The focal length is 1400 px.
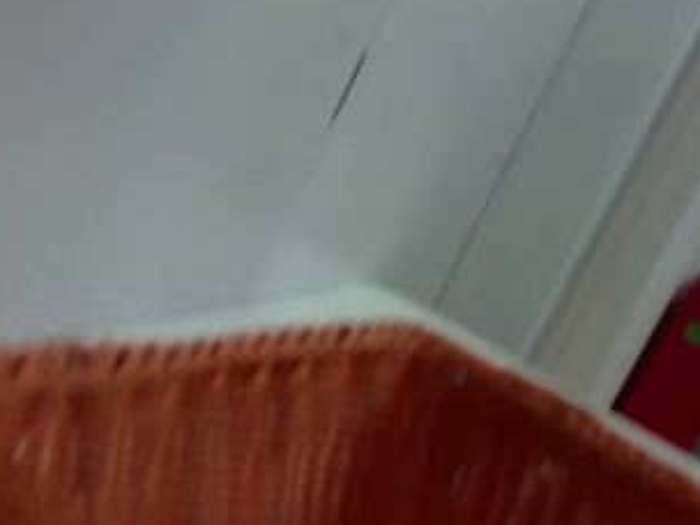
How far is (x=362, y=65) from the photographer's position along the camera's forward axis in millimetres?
891

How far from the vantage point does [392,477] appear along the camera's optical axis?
64.8 centimetres

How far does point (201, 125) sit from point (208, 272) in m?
0.124

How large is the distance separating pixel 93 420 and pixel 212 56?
12.43 inches

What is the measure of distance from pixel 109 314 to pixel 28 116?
17.8 cm

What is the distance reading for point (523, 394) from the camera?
0.628 m

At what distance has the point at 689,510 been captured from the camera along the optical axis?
0.584m

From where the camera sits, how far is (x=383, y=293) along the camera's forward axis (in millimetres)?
1126

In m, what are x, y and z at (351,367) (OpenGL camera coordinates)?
(0.000, -0.046, -0.611)

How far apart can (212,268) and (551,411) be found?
309mm

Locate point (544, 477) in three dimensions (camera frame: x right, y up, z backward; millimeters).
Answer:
(85, -94, -618)

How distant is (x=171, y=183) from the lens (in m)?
0.778

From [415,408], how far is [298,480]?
0.253ft

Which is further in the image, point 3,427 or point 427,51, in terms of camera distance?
point 427,51

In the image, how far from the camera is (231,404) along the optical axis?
54.3 centimetres

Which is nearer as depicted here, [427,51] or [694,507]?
[694,507]

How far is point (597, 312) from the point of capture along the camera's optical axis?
64.77 inches

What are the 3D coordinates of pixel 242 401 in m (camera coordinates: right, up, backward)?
(-0.042, -0.055, -0.549)

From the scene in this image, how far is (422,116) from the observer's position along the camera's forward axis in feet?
3.302

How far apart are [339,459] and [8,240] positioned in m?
0.199
